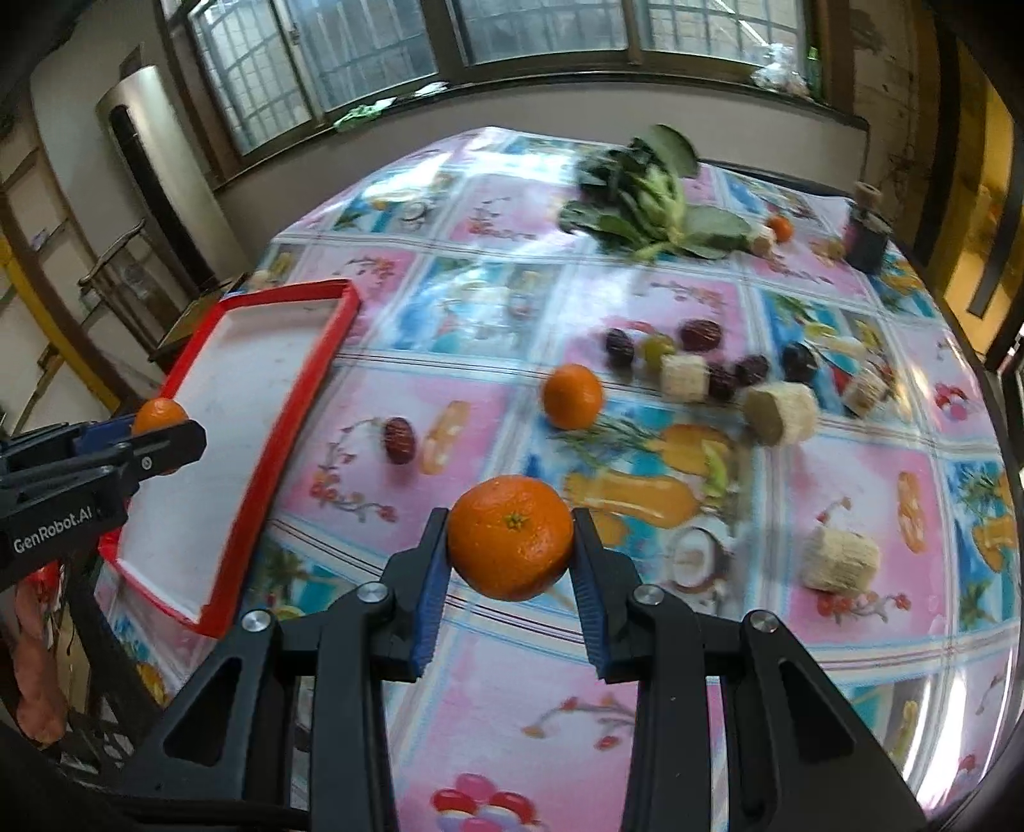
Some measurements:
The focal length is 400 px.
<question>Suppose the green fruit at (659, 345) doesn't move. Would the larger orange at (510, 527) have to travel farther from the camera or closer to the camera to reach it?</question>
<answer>farther</answer>
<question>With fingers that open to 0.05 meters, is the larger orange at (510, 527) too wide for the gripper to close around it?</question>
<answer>no</answer>
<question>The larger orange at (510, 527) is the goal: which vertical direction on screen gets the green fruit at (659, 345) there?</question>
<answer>down</answer>
